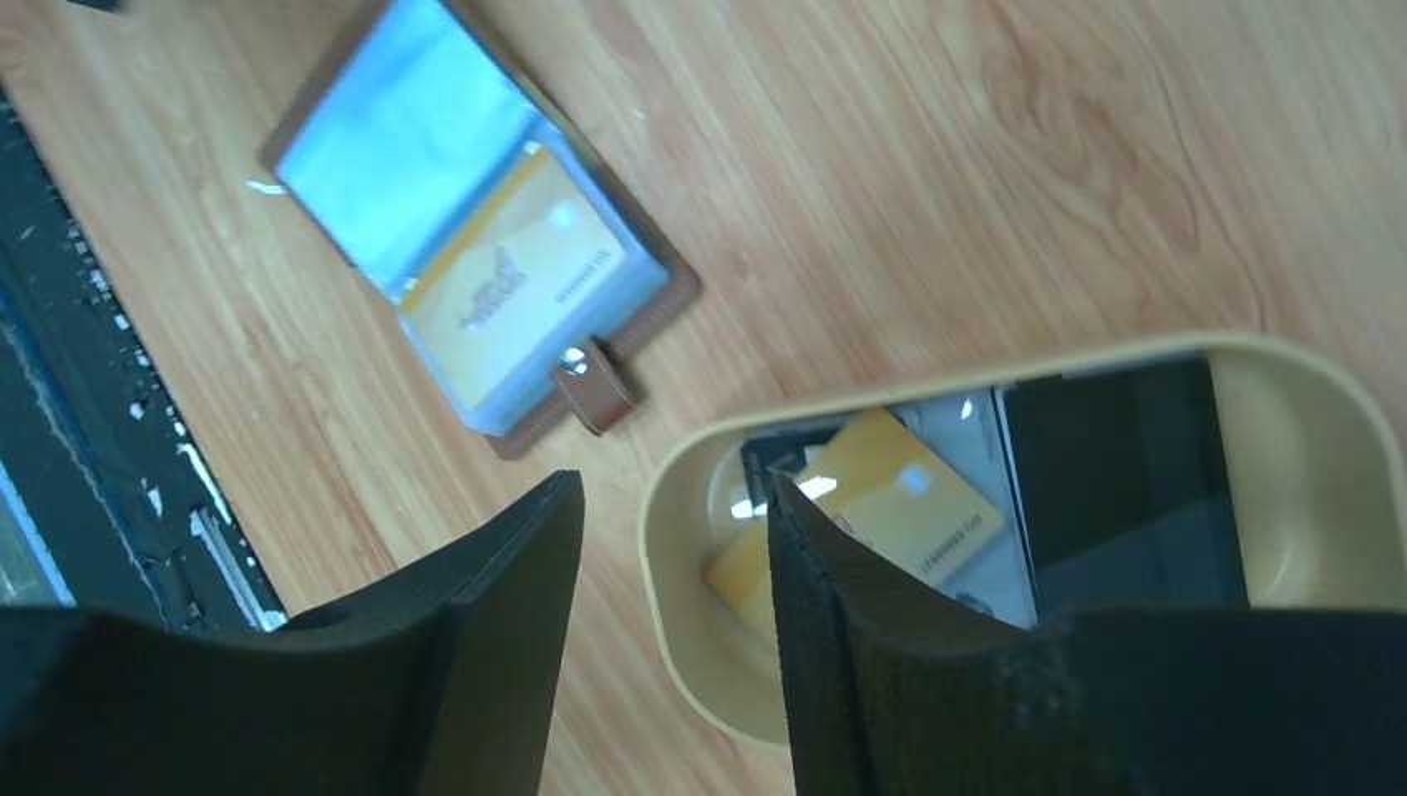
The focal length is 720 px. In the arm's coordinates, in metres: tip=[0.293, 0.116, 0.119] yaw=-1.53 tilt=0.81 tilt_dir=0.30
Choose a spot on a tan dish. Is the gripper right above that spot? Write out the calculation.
Tan dish: at (1306, 431)
Going straight down, the gripper lands at: (749, 431)
Error right in the picture ≈ 0.157 m
Error up in the picture ≈ 0.005 m
Picture right, in the arm's axes = (cos(yaw), sin(yaw)) = (cos(-1.53), sin(-1.53)) = (0.041, -0.999)
Picture up, in the arm's axes = (-sin(yaw), cos(yaw)) = (0.999, 0.041)
Move = error right × picture right + error up × picture up = 0.157 × (0.041, -0.999) + 0.005 × (0.999, 0.041) = (0.011, -0.157) m
Target = tip + move = (0.293, 0.116) + (0.011, -0.157) = (0.304, -0.041) m
Length of the move = √(0.011² + (-0.157)²) = 0.157 m
Lined up (within 0.02 m)? 0.157 ≥ 0.02, so no
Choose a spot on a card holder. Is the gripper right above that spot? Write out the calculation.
Card holder: at (397, 236)
Going straight down, the gripper lands at: (749, 431)
Error right in the picture ≈ -0.135 m
Error up in the picture ≈ 0.068 m
Picture right, in the arm's axes = (cos(yaw), sin(yaw)) = (cos(-1.53), sin(-1.53)) = (0.041, -0.999)
Picture up, in the arm's axes = (-sin(yaw), cos(yaw)) = (0.999, 0.041)
Move = error right × picture right + error up × picture up = -0.135 × (0.041, -0.999) + 0.068 × (0.999, 0.041) = (0.062, 0.138) m
Target = tip + move = (0.293, 0.116) + (0.062, 0.138) = (0.355, 0.254) m
Length of the move = √(0.062² + 0.138²) = 0.151 m
Lined up (within 0.02 m)? 0.151 ≥ 0.02, so no
